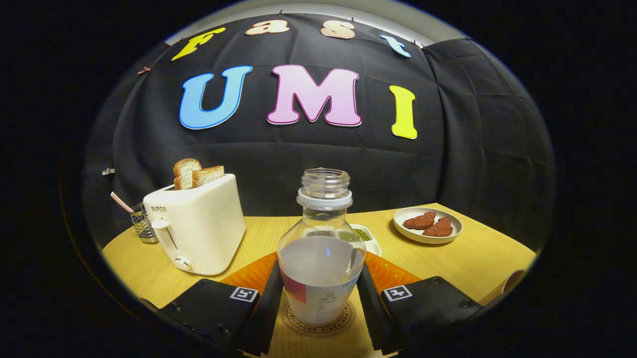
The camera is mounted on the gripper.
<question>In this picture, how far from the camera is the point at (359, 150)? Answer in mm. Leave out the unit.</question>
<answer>583</answer>
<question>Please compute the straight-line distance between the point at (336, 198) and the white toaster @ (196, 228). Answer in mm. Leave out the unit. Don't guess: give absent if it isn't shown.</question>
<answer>188</answer>
